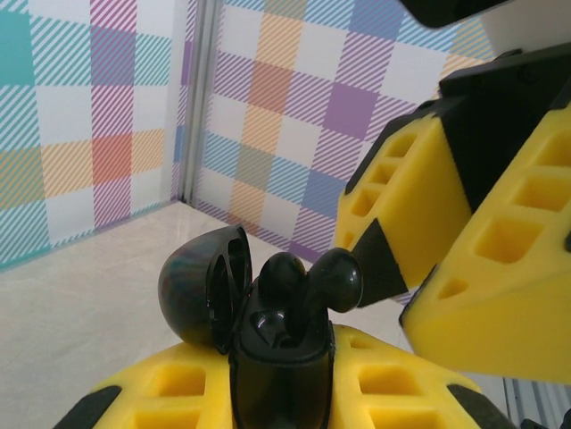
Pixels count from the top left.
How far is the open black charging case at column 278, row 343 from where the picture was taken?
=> About 7 centimeters
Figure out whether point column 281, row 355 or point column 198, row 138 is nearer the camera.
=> Point column 281, row 355
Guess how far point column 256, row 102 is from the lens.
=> About 75 centimeters
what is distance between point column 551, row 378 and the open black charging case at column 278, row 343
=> About 6 centimeters
